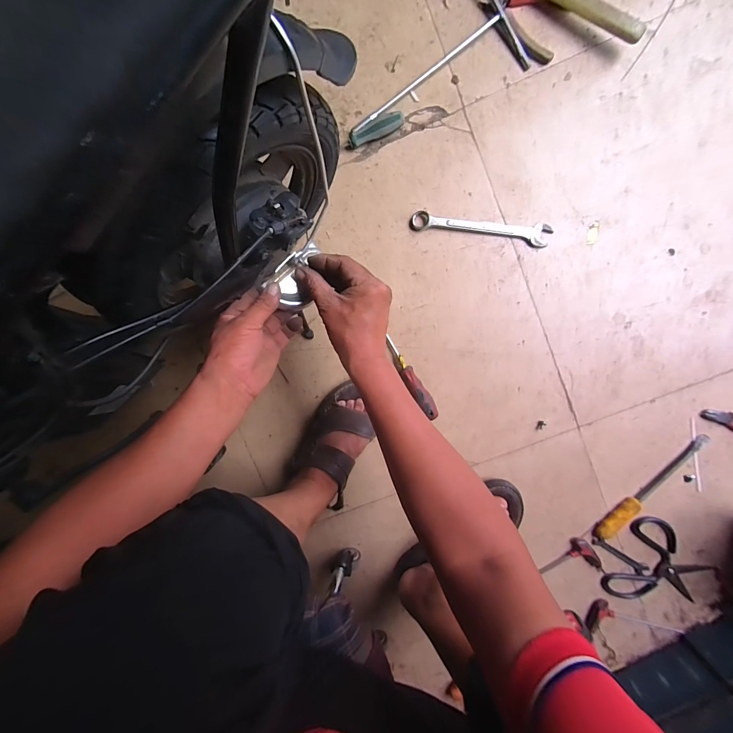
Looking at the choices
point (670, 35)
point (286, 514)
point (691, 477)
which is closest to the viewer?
point (286, 514)

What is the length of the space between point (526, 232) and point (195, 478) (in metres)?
0.621

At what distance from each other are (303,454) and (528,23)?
0.809 metres

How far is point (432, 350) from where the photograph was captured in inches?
24.32

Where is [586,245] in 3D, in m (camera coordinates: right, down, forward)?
(0.386, -0.212, 0.582)

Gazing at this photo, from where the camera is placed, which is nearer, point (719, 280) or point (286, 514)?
point (286, 514)

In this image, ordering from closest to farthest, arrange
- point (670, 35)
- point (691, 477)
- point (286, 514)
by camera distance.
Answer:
point (286, 514) < point (670, 35) < point (691, 477)

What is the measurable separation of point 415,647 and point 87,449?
74.0 centimetres

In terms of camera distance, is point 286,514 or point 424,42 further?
point 424,42

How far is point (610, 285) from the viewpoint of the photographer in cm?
58.6

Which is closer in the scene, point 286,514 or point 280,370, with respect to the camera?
point 286,514

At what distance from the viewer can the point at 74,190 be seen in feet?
0.493

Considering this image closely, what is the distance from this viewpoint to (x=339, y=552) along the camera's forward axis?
2.192 ft

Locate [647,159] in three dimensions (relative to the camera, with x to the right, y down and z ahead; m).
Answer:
(0.477, -0.352, 0.562)

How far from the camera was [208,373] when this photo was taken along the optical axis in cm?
35.1

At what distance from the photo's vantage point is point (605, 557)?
0.656 m

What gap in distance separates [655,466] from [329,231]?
0.754m

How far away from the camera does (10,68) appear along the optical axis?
125mm

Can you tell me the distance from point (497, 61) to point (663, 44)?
0.266 metres

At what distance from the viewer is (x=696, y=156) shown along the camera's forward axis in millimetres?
558

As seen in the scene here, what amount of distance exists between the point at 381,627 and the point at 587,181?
3.087 ft

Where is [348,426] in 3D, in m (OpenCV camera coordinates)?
(-0.031, 0.104, 0.572)

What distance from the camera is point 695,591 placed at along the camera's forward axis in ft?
2.168
